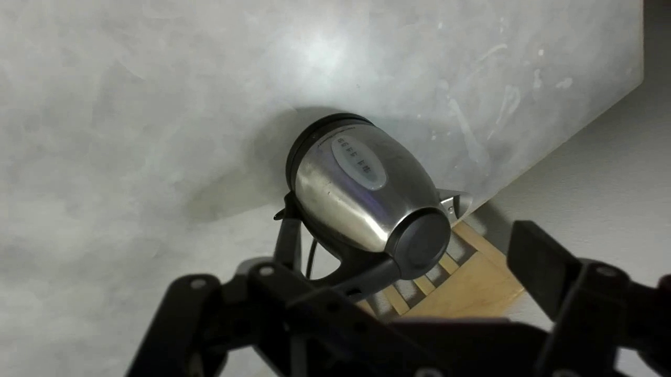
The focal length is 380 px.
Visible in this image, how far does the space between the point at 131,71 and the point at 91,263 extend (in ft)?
0.858

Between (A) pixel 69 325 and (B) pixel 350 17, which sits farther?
(A) pixel 69 325

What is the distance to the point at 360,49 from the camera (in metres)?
0.501

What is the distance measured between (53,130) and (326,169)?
0.981 feet

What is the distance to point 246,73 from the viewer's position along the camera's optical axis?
0.462m

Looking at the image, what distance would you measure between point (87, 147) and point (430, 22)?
454mm

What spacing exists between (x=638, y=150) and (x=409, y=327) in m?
0.805

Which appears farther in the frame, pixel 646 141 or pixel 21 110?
pixel 646 141

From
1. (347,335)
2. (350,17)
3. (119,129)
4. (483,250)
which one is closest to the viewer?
(347,335)

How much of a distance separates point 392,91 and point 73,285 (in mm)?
509

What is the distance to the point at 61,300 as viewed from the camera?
517 mm

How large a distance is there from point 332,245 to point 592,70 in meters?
0.588

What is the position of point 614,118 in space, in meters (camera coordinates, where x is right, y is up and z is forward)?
(0.531, 0.138, 0.737)

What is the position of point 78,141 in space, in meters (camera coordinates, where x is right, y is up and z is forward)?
(-0.289, 0.055, 0.431)

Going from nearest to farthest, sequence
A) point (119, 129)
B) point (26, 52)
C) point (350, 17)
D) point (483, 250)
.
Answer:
point (26, 52) < point (119, 129) < point (350, 17) < point (483, 250)

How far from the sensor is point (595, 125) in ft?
2.463

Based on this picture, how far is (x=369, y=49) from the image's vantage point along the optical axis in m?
0.506

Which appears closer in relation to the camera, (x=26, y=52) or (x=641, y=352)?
(x=641, y=352)

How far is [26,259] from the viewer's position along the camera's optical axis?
474 mm

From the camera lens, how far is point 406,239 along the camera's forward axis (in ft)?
1.256

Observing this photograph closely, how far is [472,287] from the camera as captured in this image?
656mm

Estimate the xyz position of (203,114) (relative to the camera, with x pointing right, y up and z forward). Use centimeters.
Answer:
(-16.2, 9.3, 46.7)

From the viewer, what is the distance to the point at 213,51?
0.437m
